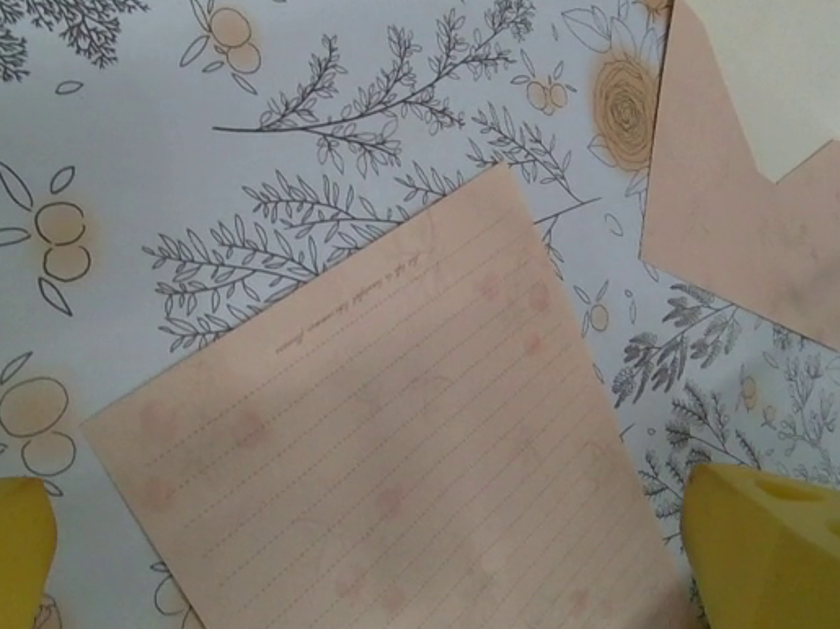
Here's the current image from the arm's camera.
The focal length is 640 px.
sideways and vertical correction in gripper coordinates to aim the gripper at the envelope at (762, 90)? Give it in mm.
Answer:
right 183 millimetres / up 21 millimetres
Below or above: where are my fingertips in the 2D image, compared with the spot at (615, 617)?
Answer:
above
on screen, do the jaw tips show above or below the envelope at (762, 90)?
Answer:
below
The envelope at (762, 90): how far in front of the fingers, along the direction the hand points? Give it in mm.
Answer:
222 millimetres
